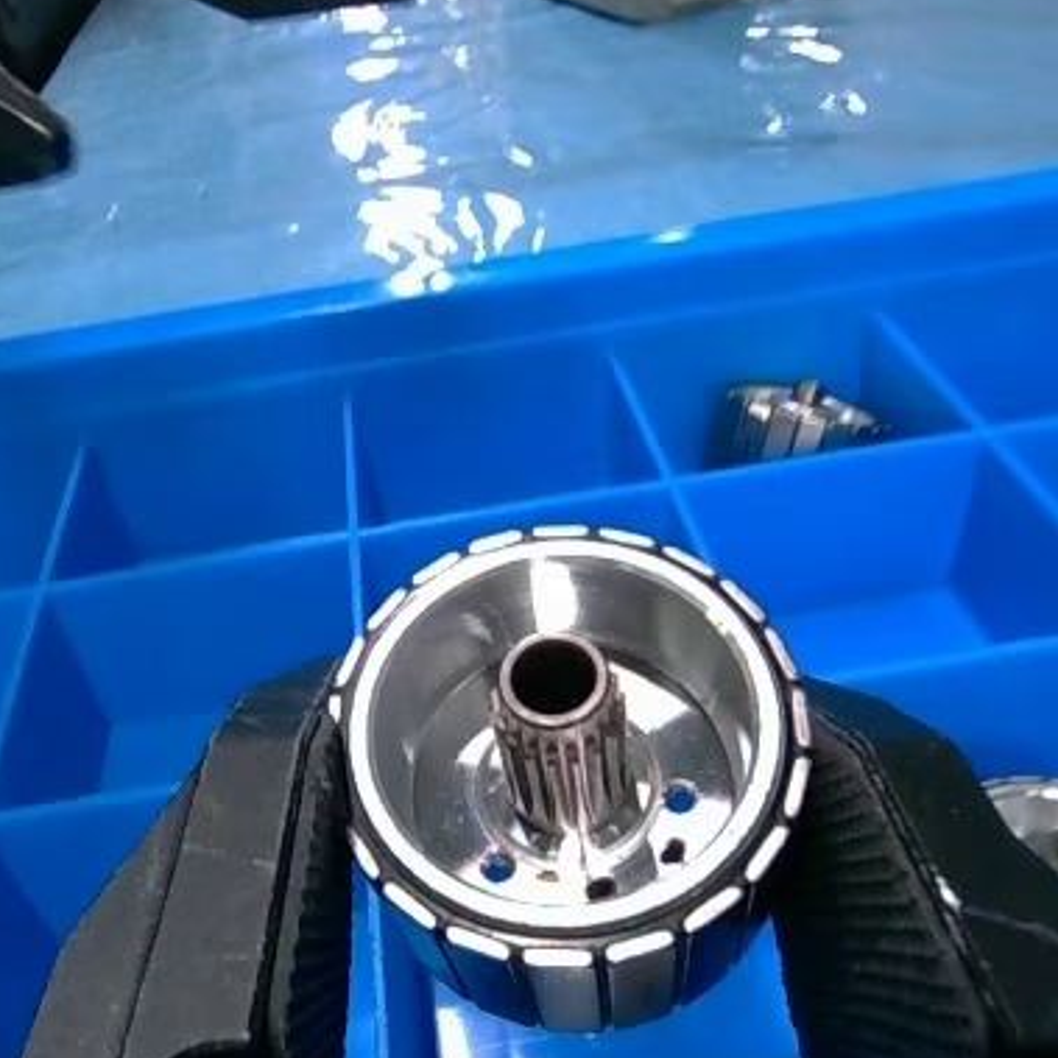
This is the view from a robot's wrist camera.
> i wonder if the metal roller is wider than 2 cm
Yes
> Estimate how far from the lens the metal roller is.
Roughly 8.1 cm.
